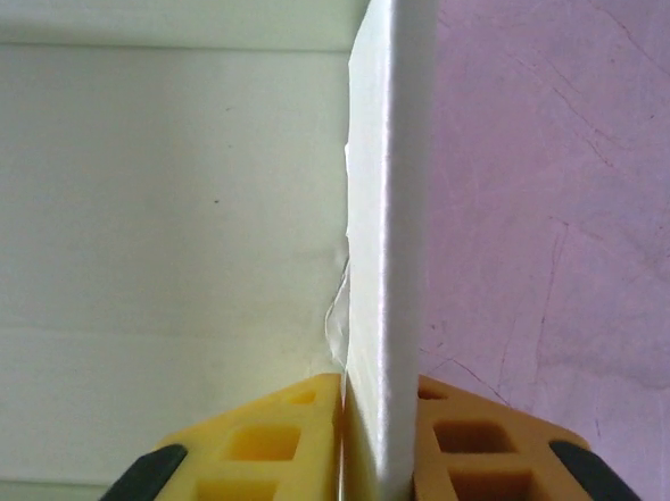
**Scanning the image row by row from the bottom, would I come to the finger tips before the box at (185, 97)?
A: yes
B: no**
A

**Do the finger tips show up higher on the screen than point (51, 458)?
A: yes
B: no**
A

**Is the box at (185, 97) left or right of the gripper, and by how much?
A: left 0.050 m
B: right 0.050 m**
A

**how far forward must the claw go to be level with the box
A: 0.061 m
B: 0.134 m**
A

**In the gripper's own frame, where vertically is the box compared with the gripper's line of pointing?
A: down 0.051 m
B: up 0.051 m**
B

